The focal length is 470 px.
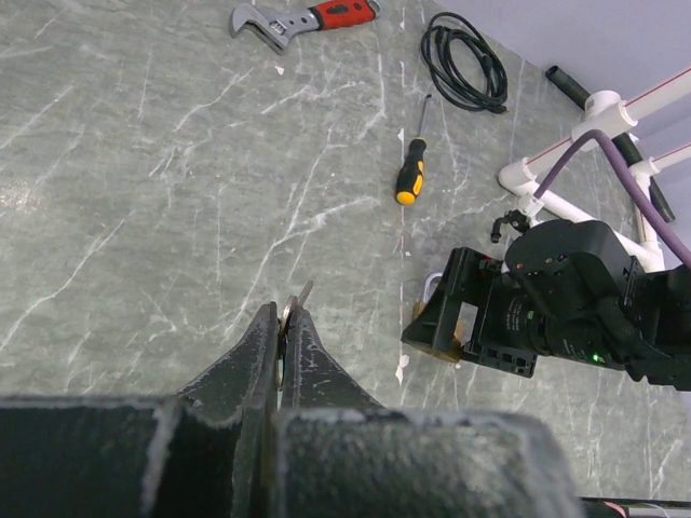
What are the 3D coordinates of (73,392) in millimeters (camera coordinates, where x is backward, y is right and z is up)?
(-330, -202, -99)

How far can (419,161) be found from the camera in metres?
0.58

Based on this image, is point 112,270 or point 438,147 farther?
point 438,147

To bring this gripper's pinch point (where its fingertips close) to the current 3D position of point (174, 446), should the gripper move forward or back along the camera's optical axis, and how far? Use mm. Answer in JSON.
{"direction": "back", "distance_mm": 113}

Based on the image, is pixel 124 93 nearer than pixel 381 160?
Yes

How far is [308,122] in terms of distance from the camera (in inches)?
20.92

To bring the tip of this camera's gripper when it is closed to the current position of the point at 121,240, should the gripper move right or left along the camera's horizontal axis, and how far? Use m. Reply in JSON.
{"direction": "left", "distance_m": 0.171}

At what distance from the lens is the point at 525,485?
1.25 inches

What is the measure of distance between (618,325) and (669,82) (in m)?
0.33

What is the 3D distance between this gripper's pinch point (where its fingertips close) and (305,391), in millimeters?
68

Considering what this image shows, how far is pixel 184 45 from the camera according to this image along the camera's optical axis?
469 millimetres

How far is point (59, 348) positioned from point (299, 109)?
0.35 metres

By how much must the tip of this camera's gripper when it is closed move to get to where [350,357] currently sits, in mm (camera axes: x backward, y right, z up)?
(-325, 22, -81)

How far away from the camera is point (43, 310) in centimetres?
33.3

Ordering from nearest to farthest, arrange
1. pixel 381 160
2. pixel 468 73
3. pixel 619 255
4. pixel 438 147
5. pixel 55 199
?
pixel 619 255, pixel 55 199, pixel 381 160, pixel 438 147, pixel 468 73

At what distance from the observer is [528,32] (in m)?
0.81

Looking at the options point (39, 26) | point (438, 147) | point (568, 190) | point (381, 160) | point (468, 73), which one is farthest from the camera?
point (568, 190)

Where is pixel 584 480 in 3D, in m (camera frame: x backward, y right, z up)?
(-0.615, 0.304, -0.284)

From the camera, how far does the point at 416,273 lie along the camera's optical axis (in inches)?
21.89

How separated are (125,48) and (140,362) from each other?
11.76 inches

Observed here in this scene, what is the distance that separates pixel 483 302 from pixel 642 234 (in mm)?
598

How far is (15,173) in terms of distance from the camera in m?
0.35

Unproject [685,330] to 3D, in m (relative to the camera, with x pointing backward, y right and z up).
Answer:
(-0.312, 0.215, -0.046)

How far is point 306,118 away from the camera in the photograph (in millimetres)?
532

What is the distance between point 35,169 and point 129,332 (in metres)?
0.15

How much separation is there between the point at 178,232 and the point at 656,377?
0.39 meters

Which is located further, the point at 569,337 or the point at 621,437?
the point at 621,437
